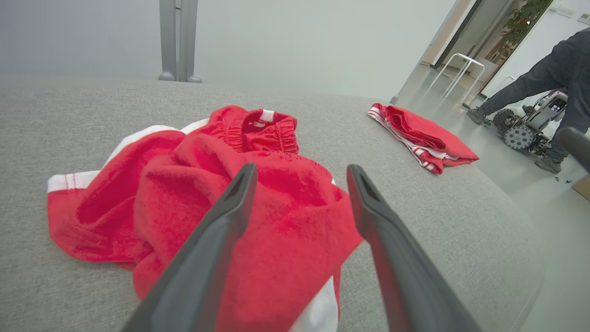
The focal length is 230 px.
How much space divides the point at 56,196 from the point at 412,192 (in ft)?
1.212

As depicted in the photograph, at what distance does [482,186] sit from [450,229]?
19.5 cm

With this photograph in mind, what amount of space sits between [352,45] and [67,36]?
31.10 inches

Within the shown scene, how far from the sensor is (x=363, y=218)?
0.082m

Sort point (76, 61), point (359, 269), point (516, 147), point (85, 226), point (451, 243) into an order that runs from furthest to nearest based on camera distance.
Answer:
point (516, 147)
point (76, 61)
point (451, 243)
point (359, 269)
point (85, 226)

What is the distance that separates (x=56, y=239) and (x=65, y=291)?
1.24 inches

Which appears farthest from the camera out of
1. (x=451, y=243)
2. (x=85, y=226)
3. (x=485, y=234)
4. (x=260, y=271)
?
(x=485, y=234)

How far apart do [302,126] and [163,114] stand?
7.23 inches

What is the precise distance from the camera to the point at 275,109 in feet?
1.164

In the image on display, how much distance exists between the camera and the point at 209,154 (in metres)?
0.139

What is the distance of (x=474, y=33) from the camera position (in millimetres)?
3710

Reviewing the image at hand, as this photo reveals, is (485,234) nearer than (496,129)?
Yes

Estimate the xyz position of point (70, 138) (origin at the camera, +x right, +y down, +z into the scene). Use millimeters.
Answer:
(-208, -19, 200)

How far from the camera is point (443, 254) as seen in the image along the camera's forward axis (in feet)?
0.821

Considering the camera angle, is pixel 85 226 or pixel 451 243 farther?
pixel 451 243

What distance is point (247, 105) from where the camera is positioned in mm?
342

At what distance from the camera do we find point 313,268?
115 millimetres

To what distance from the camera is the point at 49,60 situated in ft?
1.531

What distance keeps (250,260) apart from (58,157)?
0.202m

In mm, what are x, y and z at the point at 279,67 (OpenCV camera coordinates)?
(-48, -297, 731)

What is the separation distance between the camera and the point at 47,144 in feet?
0.619

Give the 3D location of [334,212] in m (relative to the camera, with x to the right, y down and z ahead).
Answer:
(0.023, 0.032, 0.131)
